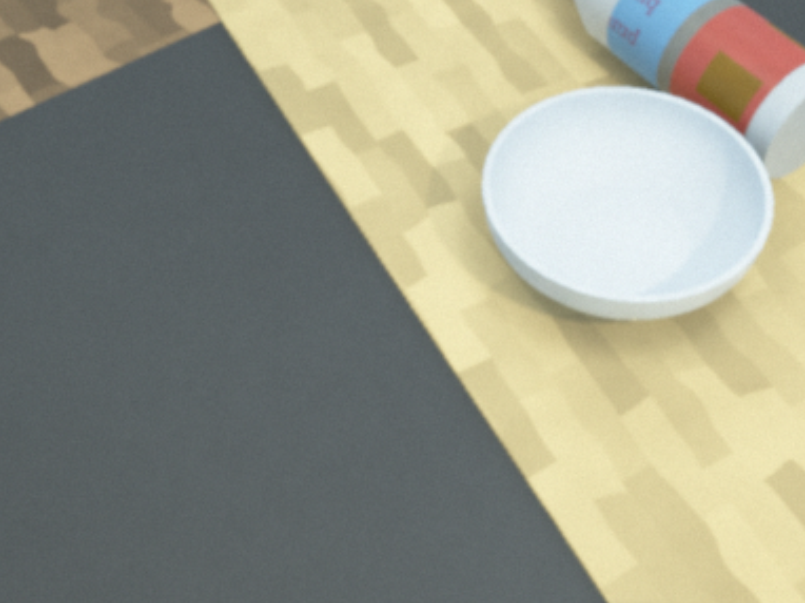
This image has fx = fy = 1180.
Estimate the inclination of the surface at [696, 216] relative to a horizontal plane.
27°
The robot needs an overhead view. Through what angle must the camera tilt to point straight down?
37°
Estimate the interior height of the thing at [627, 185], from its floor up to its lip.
3.9 cm
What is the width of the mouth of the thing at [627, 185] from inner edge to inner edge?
13.2 cm
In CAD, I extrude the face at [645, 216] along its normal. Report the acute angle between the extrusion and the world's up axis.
0°
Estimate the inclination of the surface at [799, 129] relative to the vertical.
0°
